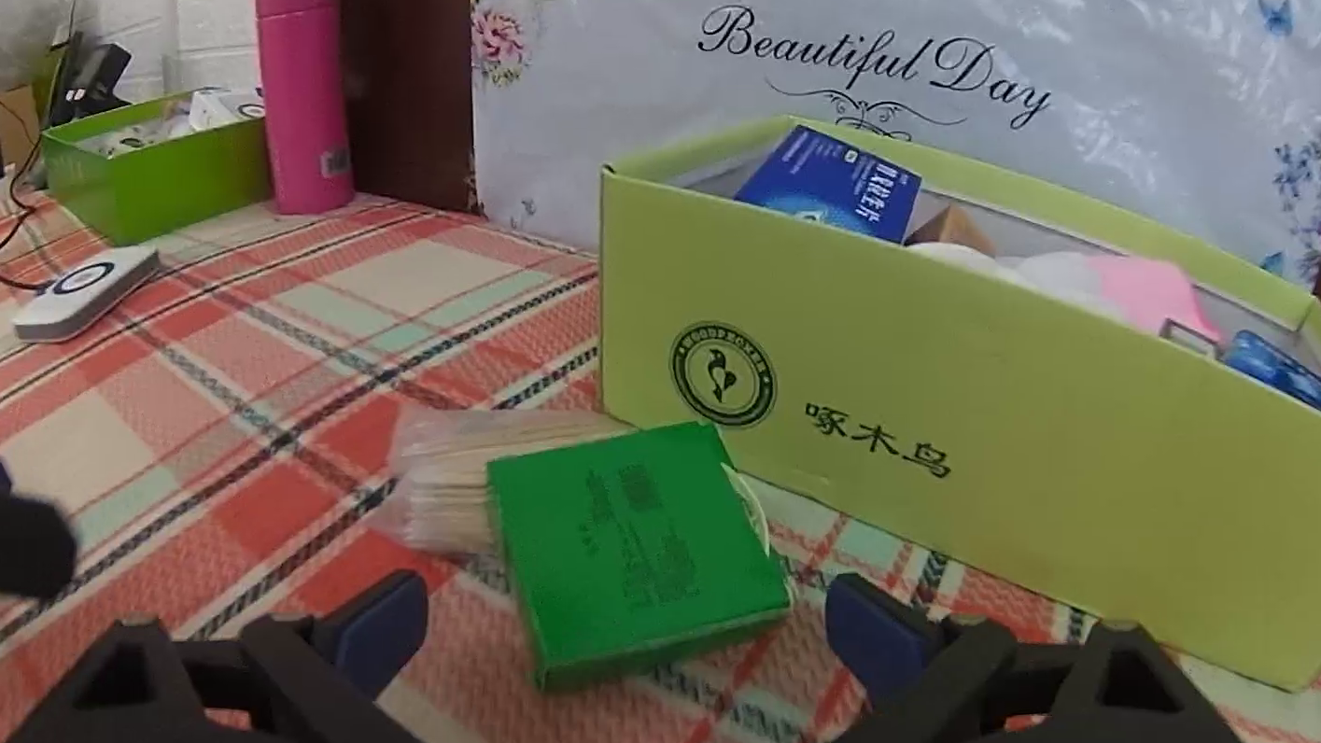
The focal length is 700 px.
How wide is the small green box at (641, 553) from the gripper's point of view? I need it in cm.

6.2cm.

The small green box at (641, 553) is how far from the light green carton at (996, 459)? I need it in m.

0.098m.

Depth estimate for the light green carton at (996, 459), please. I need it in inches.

6.6in.

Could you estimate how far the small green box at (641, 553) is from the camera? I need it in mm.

162mm.

